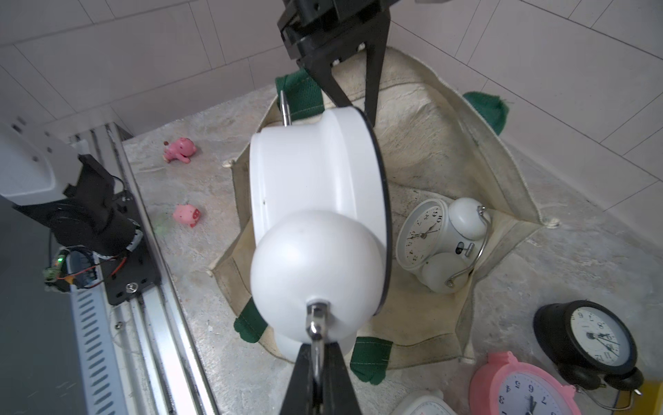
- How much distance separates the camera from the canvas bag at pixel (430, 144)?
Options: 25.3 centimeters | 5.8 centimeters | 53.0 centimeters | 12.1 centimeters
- 25.3 centimeters
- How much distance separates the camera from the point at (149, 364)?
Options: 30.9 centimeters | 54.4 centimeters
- 30.9 centimeters
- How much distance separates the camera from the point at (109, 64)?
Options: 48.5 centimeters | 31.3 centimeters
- 48.5 centimeters
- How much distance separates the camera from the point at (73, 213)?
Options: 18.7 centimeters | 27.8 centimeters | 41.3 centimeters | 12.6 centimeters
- 27.8 centimeters
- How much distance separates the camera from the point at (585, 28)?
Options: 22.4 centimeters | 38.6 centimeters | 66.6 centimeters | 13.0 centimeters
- 38.6 centimeters
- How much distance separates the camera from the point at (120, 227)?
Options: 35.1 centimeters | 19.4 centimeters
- 35.1 centimeters
